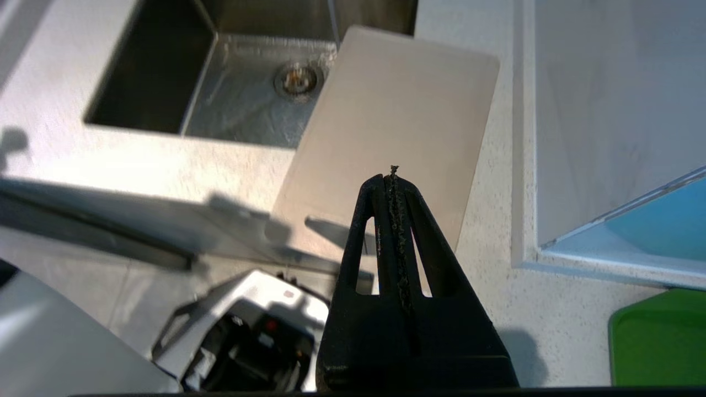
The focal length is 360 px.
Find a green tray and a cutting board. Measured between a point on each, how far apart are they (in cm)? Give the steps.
Green tray: at (655, 327), depth ~ 43.2 cm
Cutting board: at (400, 113), depth ~ 54.4 cm
Offset across the image ~ 41.9 cm
Depth offset = 54.4 - 43.2 = 11.2 cm
Straight-line distance = sqrt(offset across the image**2 + depth offset**2) = sqrt(41.9**2 + 11.2**2) = 43.4 cm
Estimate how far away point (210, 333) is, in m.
0.973
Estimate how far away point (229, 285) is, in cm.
114.4
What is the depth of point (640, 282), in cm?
43.4
